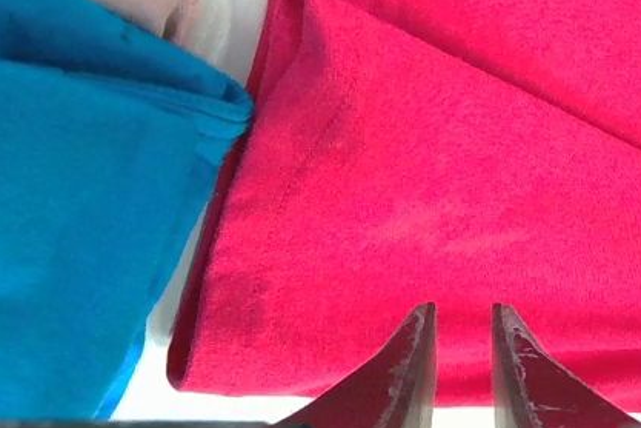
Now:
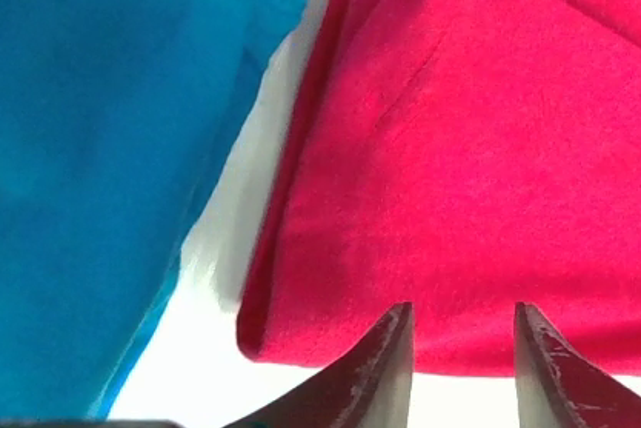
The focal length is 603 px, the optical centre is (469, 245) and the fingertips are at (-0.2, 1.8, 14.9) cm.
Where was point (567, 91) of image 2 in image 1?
[478, 143]
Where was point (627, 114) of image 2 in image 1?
[539, 162]
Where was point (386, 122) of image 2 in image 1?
[303, 172]
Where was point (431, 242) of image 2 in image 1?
[352, 280]
